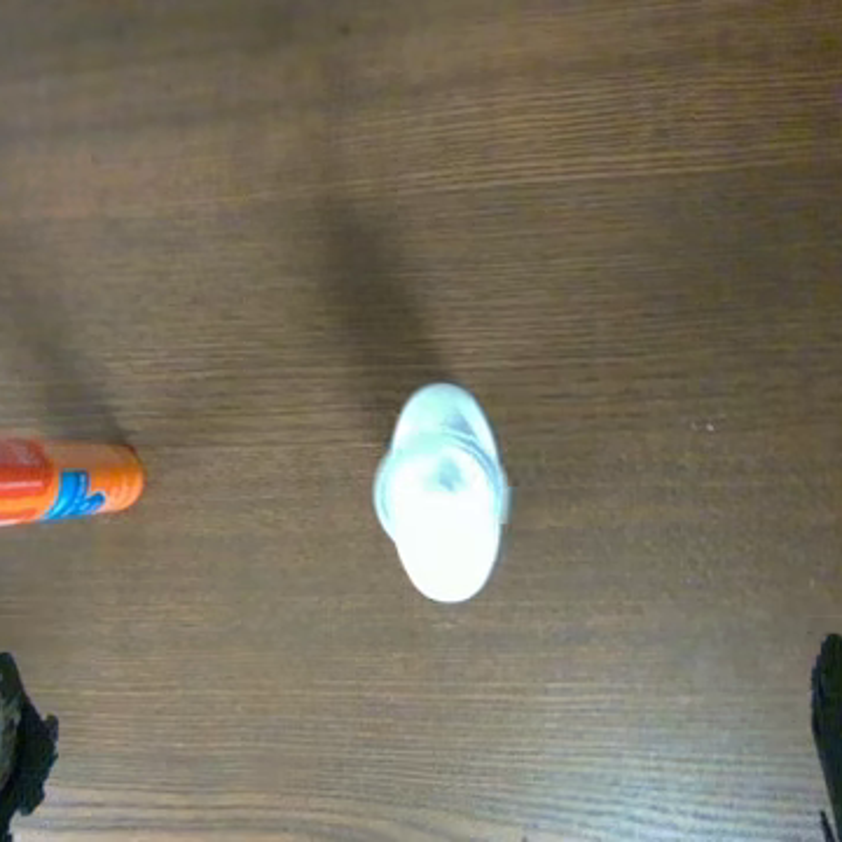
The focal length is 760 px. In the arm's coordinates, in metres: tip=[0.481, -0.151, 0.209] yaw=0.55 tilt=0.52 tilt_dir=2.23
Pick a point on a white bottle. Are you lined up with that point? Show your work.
White bottle: pixel (438, 480)
Spot straight below the gripper: (424, 549)
Error right in the picture ≈ 0.006 m
Error up in the picture ≈ 0.028 m
Picture right, in the arm's axes = (cos(yaw), sin(yaw)) = (cos(0.55), sin(0.55)) = (0.853, 0.523)
Picture up, in the arm's axes = (-sin(yaw), cos(yaw)) = (-0.523, 0.853)
Move = error right × picture right + error up × picture up = 0.006 × (0.853, 0.523) + 0.028 × (-0.523, 0.853) = (-0.010, 0.027) m
New position = tip + move = (0.481, -0.151) + (-0.010, 0.027) = (0.471, -0.124) m
Length of the move = √((-0.010)² + 0.027²) = 0.029 m
Lined up (within 0.02 m)? 0.029 ≥ 0.02, so no
